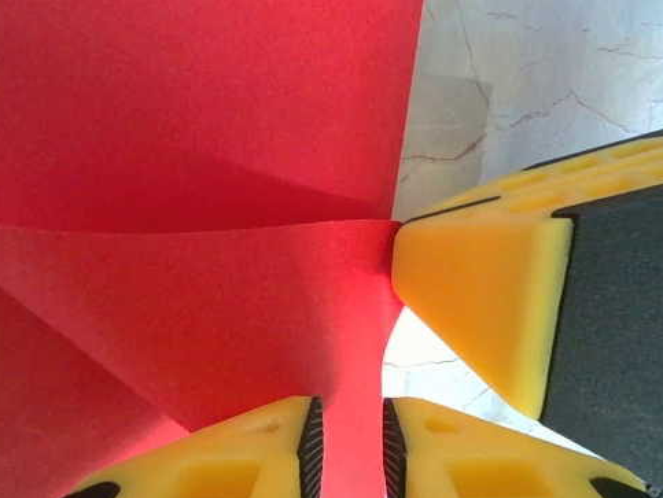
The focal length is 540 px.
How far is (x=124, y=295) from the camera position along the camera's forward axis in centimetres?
7.9

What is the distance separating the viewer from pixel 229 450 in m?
0.072

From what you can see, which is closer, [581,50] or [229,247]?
[229,247]

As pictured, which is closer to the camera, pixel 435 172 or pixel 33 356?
pixel 33 356

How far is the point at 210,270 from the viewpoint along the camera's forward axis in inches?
3.43

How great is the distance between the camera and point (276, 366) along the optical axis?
10.2 cm

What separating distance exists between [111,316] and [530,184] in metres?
0.083

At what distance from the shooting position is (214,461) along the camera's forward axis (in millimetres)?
72

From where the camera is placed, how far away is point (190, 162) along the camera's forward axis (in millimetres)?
85

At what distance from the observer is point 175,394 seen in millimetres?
89

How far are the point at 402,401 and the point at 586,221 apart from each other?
3.9cm

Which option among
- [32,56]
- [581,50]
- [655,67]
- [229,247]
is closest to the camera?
[32,56]

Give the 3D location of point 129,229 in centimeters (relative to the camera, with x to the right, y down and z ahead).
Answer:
(-3.0, -0.3, 8.1)

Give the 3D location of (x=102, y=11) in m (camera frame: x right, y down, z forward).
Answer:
(-0.031, -0.032, 0.071)

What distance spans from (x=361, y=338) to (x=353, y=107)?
4.9cm

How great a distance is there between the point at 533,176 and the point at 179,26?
0.079 m

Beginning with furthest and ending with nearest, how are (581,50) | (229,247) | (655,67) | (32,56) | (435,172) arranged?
(655,67) → (581,50) → (435,172) → (229,247) → (32,56)

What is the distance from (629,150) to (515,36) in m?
0.039

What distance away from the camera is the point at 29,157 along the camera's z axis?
71mm

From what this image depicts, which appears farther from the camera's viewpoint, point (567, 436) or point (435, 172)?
point (435, 172)

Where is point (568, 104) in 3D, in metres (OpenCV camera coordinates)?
(0.069, -0.042, 0.153)

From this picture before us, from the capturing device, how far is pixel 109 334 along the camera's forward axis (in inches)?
3.11
